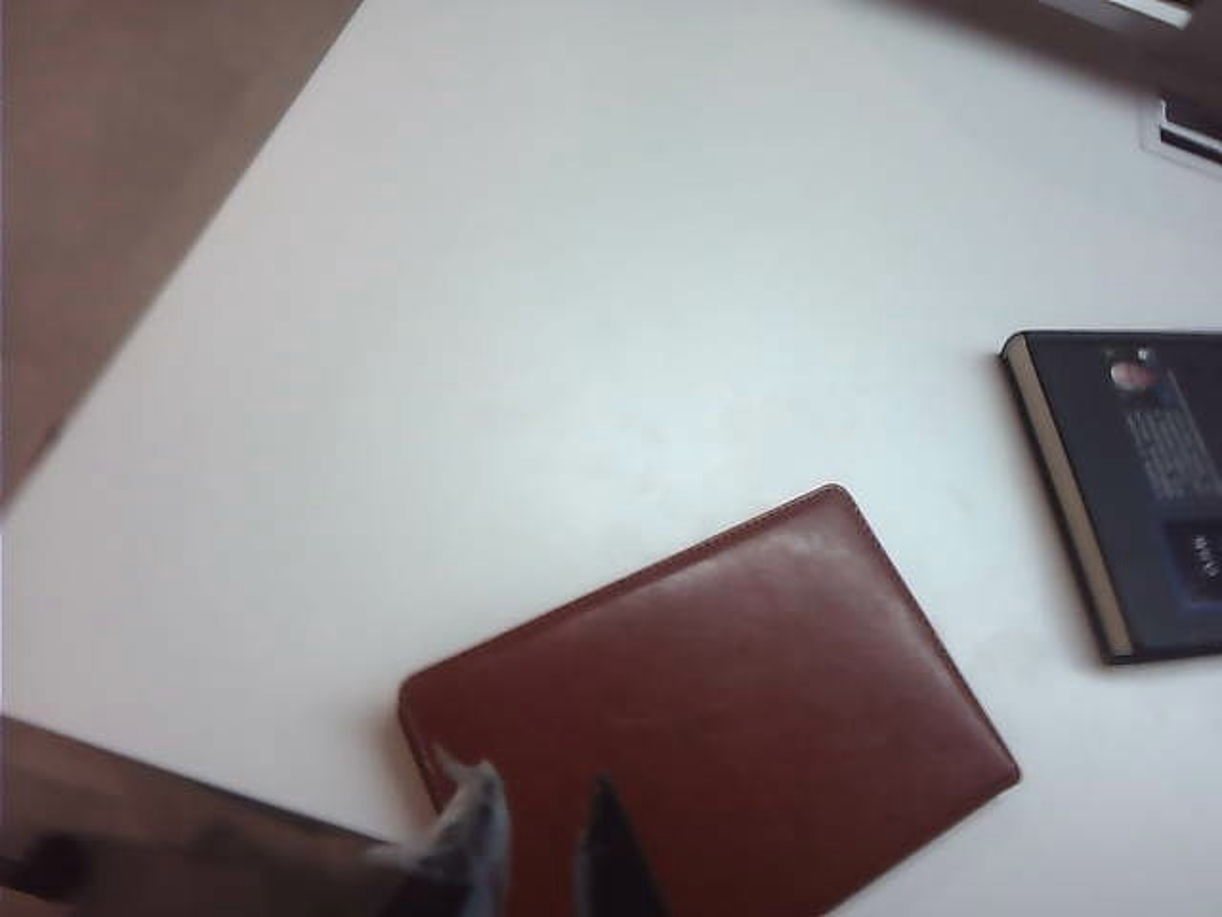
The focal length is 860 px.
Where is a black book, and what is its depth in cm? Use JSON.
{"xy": [1146, 476], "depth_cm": 44.5}
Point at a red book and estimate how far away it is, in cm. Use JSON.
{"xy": [724, 705], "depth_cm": 35.0}
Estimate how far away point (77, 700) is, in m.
0.325
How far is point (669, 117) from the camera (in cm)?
52.7
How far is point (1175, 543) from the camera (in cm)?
43.0
